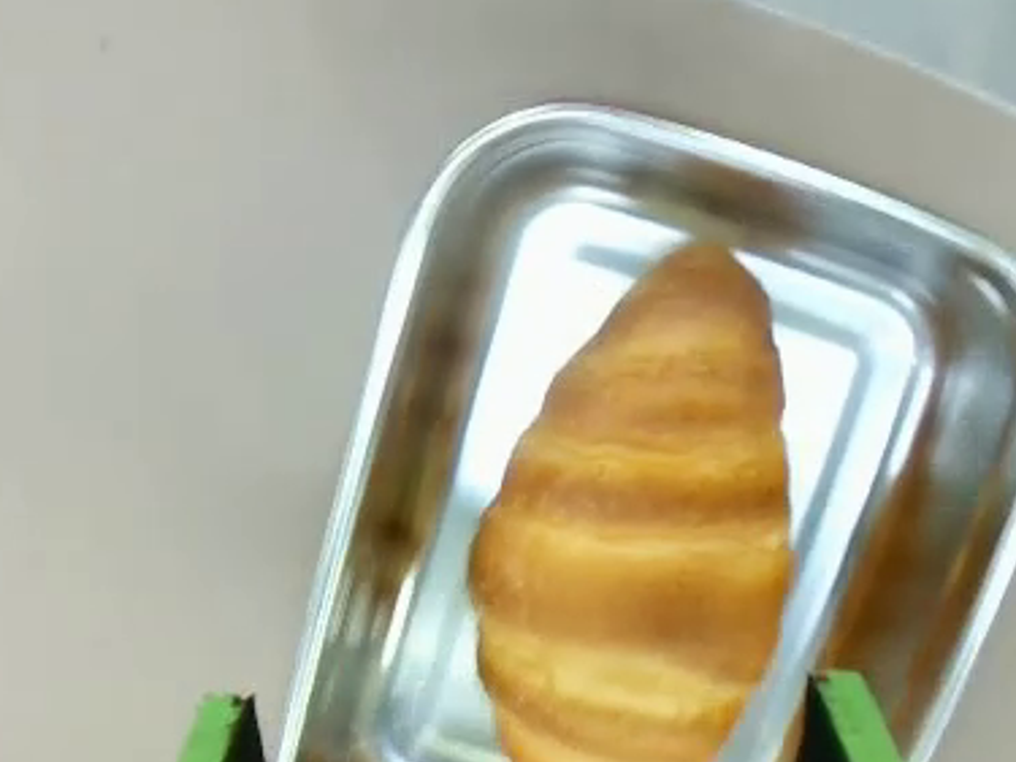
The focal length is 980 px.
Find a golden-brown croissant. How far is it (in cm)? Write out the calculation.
Position in the image: (643, 540)
Edges: (504, 480), (778, 617)
Apparent size = √((778 − 504)² + (617 − 480)²) = 306 px
Actual size ≈ 6.3 cm
Distance = focal length × actual size ÷ apparent size = 980 × 6.3 ÷ 306 = 20.2 cm
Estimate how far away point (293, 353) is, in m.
0.23
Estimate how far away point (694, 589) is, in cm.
18.5
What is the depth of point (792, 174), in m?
0.16
